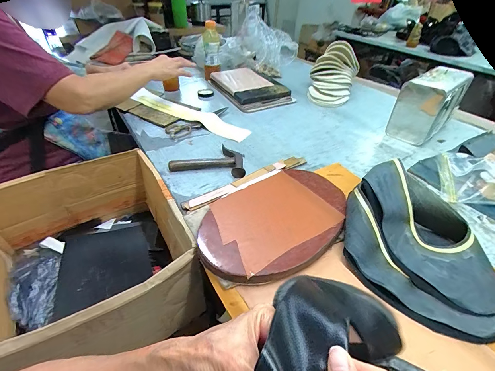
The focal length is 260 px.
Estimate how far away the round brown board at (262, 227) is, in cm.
46.9
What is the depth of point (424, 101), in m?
0.679
